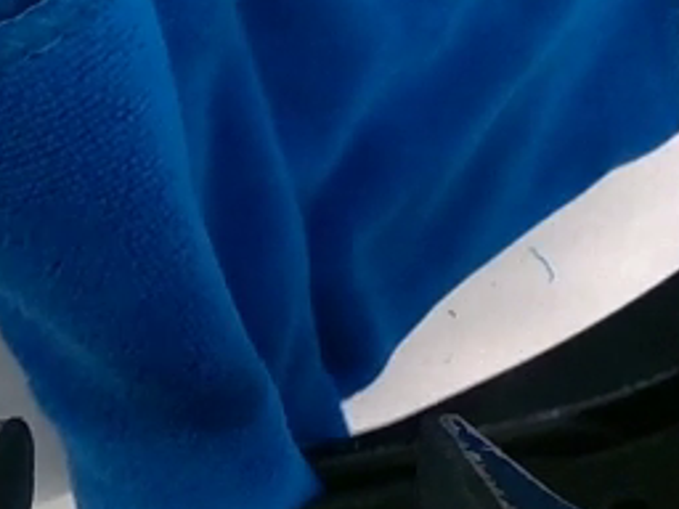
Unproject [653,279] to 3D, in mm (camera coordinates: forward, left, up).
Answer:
(414, -124, -10)

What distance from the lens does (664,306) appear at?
164 millimetres

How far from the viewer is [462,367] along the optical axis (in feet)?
1.115

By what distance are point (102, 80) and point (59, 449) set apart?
124mm

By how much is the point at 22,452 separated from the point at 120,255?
3.1 centimetres

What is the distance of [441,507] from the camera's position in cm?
12.6

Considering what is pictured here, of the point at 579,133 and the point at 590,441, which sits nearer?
the point at 590,441

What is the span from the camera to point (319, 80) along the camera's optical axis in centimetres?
21.8

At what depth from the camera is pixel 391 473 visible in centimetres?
17.6

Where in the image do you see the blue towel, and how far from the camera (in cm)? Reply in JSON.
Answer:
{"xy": [322, 9], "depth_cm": 21.0}

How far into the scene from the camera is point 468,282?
0.321 metres

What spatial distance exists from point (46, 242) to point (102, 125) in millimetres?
19

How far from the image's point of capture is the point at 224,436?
168 mm

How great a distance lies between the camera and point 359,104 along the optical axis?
229 mm

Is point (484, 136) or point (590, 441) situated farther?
point (484, 136)

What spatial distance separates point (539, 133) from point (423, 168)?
0.166ft

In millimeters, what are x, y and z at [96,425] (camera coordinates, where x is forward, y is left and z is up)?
(168, 40, -28)

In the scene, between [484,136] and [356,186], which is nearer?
[356,186]
